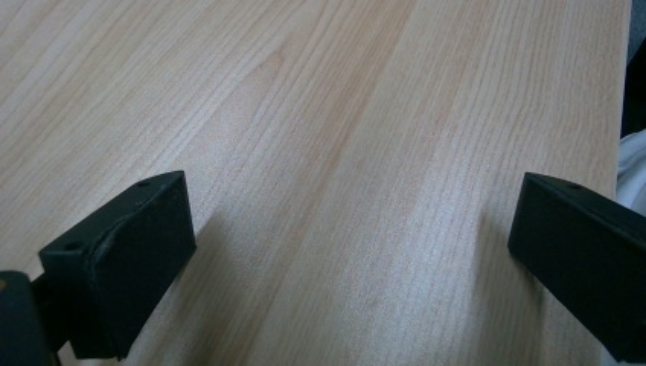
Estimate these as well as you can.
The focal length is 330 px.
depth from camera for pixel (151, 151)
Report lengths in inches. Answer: 4.4
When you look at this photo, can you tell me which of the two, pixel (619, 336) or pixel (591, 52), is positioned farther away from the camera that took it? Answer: pixel (591, 52)
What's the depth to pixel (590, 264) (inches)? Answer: 2.6
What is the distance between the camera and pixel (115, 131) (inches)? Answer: 4.5
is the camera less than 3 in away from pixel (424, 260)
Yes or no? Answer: No
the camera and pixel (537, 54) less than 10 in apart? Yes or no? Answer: Yes
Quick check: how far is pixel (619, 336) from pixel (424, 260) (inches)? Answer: 1.7
